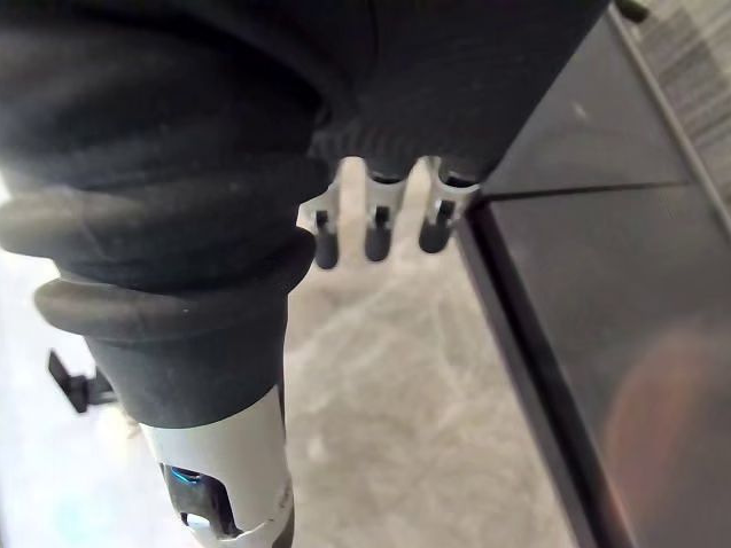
> Can you tell how far the spot at pixel (278, 355) is from the camera, in cm?
about 6.9cm
> I'm trying to figure out if the spot at pixel (444, 92) or the spot at pixel (376, 200) is closer to the camera. Which?
the spot at pixel (444, 92)
> Please compare the spot at pixel (373, 147) and the spot at pixel (38, 521) and say which is nearer to the camera.
the spot at pixel (373, 147)
> I want to know how far the spot at pixel (385, 156) is from the camera. Report lengths in cm.
about 9.8cm
